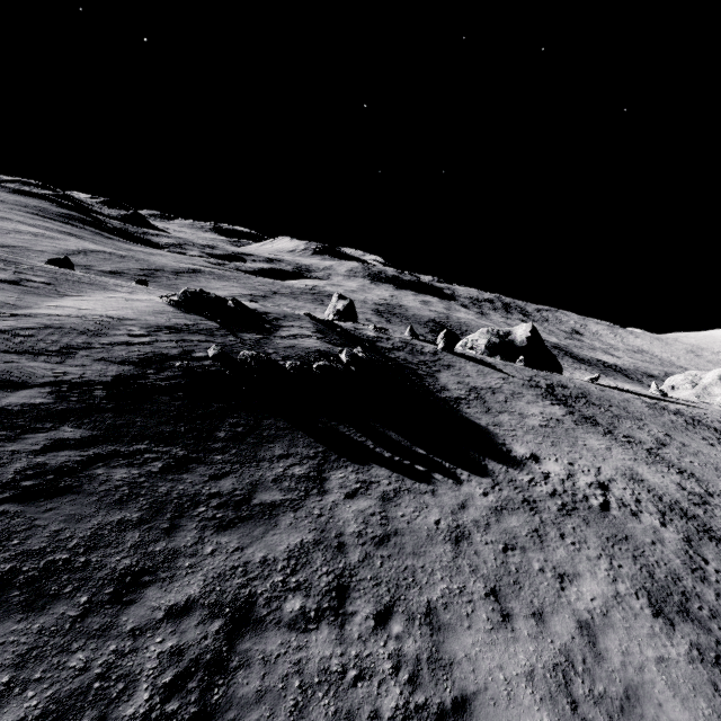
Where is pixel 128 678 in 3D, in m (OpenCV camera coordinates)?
(-3.53, 4.86, 5.50)

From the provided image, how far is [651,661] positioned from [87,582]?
12.3 metres

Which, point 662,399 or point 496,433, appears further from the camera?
point 662,399

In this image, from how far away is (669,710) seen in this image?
24.3 ft

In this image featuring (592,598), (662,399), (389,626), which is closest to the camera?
(389,626)

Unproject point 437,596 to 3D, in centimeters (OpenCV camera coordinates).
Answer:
(186, 570, 870)

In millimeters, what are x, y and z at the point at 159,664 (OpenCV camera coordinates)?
(-3240, 4892, 5809)

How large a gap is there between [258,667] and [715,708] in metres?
9.68

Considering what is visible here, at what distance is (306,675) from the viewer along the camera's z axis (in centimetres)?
630

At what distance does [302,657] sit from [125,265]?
261 feet

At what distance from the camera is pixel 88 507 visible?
801cm

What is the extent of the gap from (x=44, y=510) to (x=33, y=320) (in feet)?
39.2

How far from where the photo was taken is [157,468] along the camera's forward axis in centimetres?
999

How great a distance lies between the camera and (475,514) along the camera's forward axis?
12.4 metres

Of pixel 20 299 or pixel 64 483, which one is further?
pixel 20 299

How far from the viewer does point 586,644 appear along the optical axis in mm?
8430

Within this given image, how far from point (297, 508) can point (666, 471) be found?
22457 mm

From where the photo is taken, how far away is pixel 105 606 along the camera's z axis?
630cm

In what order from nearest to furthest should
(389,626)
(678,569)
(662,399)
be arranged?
(389,626) → (678,569) → (662,399)

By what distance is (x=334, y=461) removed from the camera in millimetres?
13234

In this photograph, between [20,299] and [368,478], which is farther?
[20,299]

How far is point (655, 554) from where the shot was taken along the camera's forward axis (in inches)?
497

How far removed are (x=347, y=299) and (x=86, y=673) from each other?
59.4 metres
